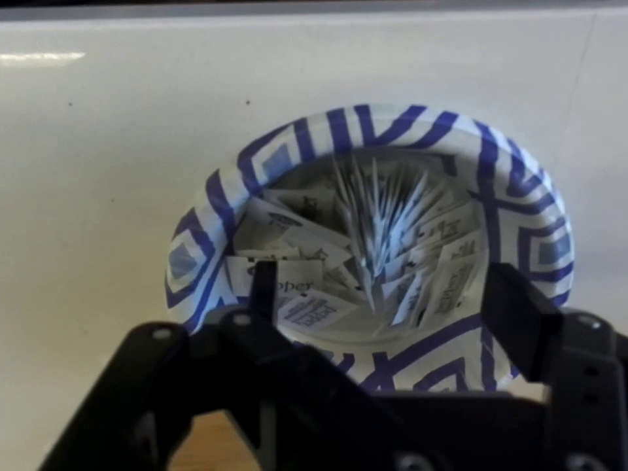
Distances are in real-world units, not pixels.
The distance separating the point at (233, 180) and the point at (568, 267) is roughly 122 mm.
The point at (474, 403) lies at a distance from the point at (203, 299) of about 112 mm.
The camera sees the point at (474, 403) at a depth of 95 mm.
Between the point at (568, 267) and the point at (233, 180), the one closer to the camera is the point at (233, 180).
